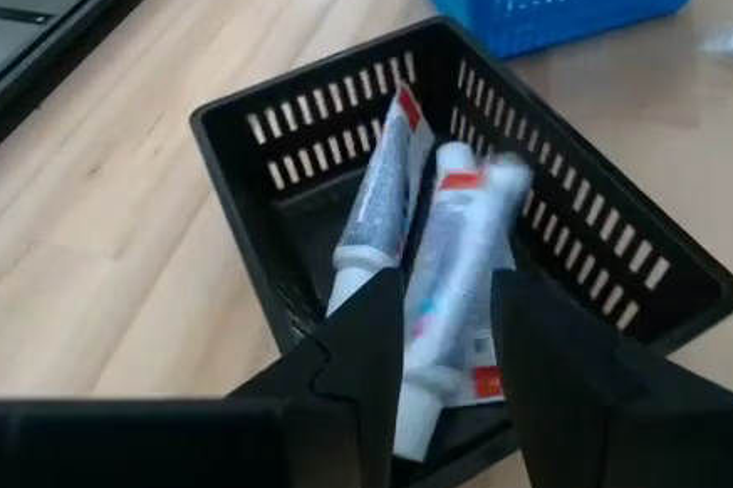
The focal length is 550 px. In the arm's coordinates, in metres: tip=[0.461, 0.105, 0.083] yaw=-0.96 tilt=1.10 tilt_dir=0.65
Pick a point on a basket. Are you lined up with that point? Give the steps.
Basket: pixel (438, 238)
Spot straight below the gripper: (455, 441)
Error right in the image ≈ -0.002 m
Error up in the image ≈ 0.065 m
Image right, in the arm's axes = (cos(yaw), sin(yaw)) = (cos(-0.96), sin(-0.96)) = (0.574, -0.819)
Image up, in the arm's axes = (-sin(yaw), cos(yaw)) = (0.819, 0.574)
Move = error right × image right + error up × image up = -0.002 × (0.574, -0.819) + 0.065 × (0.819, 0.574) = (0.052, 0.039) m
Target = tip + move = (0.461, 0.105) + (0.052, 0.039) = (0.513, 0.144) m
Distance to move = √(0.052² + 0.039²) = 0.065 m
Lined up (within 0.02 m)? 0.065 ≥ 0.02, so no
